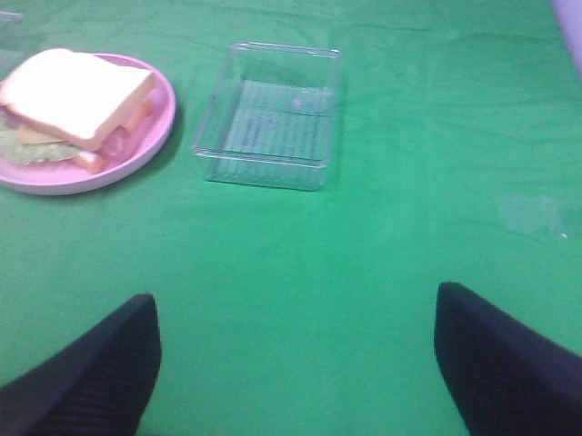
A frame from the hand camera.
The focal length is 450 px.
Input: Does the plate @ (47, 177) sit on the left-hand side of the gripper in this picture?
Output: Yes.
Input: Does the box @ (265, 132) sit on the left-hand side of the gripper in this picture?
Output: Yes.
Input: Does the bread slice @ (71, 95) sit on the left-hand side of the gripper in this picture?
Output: Yes.
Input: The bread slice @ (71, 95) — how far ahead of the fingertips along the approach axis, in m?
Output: 0.370 meters.
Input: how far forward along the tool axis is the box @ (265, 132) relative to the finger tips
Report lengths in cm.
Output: 40.7 centimeters.
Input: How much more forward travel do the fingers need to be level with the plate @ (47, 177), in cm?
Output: 33.1 centimeters.
